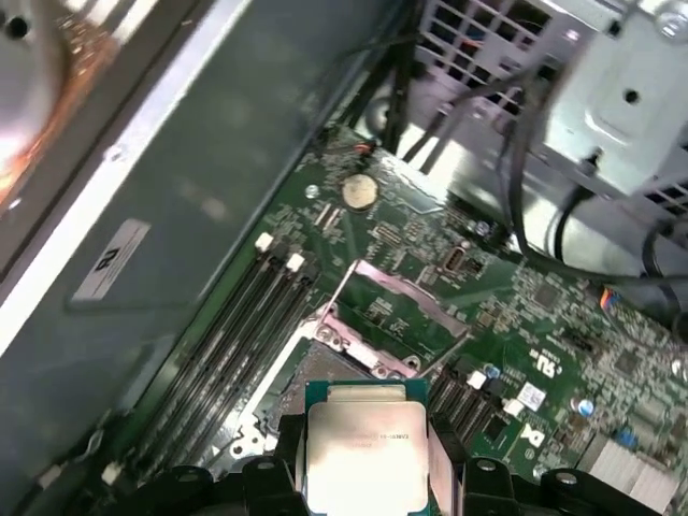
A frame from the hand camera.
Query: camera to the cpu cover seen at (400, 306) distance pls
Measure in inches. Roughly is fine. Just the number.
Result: 10
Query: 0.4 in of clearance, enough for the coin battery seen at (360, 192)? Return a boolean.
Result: false
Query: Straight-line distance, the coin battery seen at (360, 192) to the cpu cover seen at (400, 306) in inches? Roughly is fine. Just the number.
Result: 3
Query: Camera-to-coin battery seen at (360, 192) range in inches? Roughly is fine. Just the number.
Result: 10
